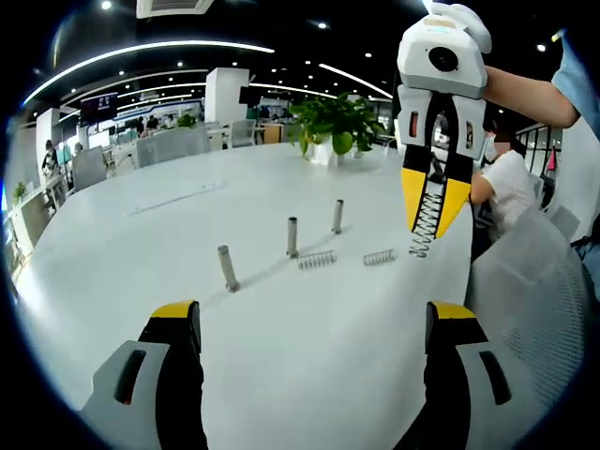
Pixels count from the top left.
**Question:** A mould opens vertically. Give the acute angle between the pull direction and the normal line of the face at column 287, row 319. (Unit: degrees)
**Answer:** 0 degrees

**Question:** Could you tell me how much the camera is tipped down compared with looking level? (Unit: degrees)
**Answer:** 31 degrees

